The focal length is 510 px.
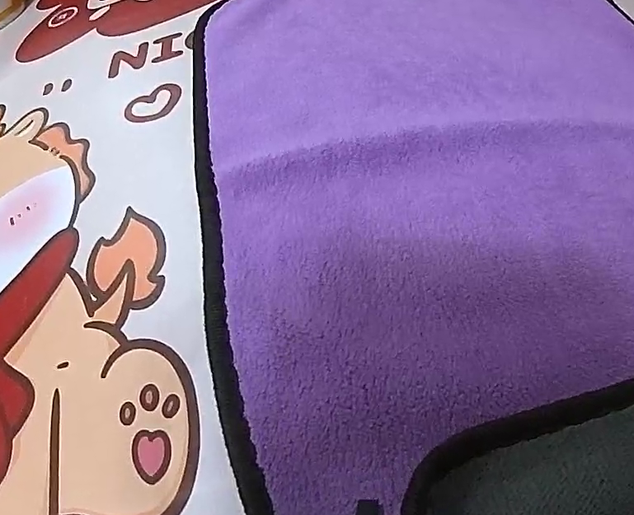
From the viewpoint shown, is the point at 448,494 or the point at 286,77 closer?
the point at 448,494

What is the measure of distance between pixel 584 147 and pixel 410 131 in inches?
3.10

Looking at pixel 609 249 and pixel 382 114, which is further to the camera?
pixel 382 114

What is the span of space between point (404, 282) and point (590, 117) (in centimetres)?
13.9

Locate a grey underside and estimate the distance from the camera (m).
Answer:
(603, 465), 0.110 m

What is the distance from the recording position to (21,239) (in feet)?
0.664

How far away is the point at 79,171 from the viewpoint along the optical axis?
0.221 meters

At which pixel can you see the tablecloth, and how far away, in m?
[9,342], 0.173 m

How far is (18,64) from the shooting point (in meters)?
0.303

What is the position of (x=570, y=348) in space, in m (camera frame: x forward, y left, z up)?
(0.148, -0.082, -0.027)

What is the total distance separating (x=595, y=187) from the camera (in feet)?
0.619

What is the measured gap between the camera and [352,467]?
0.131 m

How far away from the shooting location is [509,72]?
0.235 m

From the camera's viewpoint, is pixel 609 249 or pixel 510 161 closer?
pixel 609 249

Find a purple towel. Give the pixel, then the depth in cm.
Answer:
[478, 201], 18.4 cm

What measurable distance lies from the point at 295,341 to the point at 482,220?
0.267 ft

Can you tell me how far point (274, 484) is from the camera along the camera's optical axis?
0.428 ft

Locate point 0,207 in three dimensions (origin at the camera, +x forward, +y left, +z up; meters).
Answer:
(0.217, 0.156, 0.035)

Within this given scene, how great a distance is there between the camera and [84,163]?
0.224m

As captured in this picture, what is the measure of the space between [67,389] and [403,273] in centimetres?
12.3
